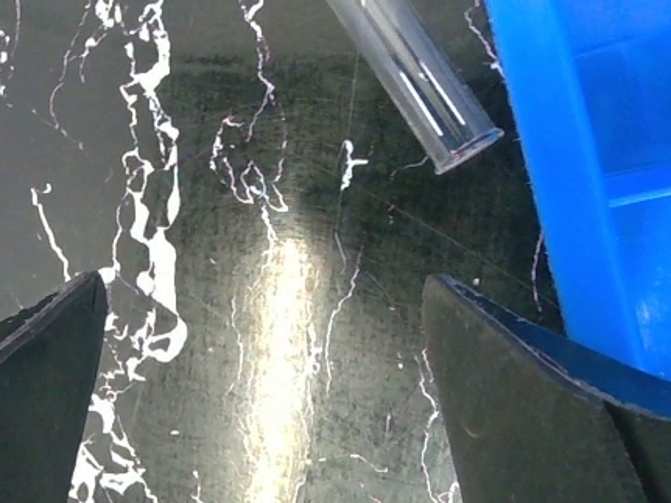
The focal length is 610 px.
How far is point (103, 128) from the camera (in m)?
0.24
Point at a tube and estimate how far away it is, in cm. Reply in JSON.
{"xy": [441, 109], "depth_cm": 18.7}
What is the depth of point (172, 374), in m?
0.23
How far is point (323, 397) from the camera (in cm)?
21.3
